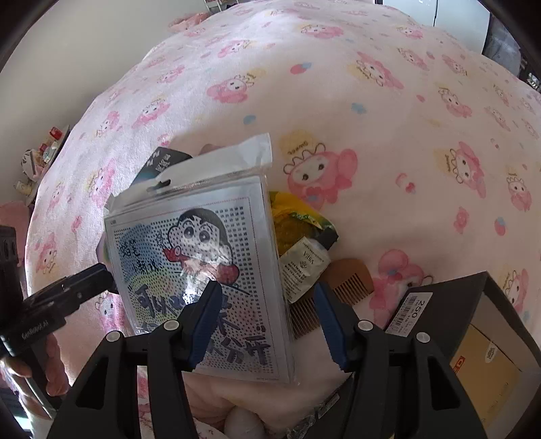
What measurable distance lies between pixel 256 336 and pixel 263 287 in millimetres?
42

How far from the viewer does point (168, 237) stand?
0.141m

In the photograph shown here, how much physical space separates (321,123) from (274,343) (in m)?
0.229

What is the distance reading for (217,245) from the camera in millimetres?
135

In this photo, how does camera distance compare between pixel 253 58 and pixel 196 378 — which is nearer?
pixel 196 378

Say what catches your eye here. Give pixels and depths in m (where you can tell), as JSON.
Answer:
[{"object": "white sachet", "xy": [304, 267], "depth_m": 0.166}, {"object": "wooden comb", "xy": [342, 280], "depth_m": 0.176}, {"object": "cartoon-print blanket", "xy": [372, 118], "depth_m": 0.199}, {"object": "packet", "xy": [189, 263], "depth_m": 0.141}, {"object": "open black carton", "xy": [473, 304]}, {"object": "yellow-green sachet", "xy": [298, 223], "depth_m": 0.188}]

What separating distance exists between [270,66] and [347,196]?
0.254 m

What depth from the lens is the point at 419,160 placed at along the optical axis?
0.605 ft

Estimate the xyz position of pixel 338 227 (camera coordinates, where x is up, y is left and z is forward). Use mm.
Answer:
(4, -67, 190)

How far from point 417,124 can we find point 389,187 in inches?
4.73

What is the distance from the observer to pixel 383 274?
6.71 inches

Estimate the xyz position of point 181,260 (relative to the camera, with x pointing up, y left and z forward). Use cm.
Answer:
(-2.1, 6.3, 14.2)

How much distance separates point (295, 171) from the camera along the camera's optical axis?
21.7 centimetres

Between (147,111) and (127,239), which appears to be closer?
(127,239)

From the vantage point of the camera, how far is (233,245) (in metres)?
0.132

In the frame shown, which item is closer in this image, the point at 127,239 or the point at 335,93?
the point at 127,239

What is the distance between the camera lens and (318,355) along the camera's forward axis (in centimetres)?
16.0

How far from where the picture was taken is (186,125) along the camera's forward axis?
0.870 feet
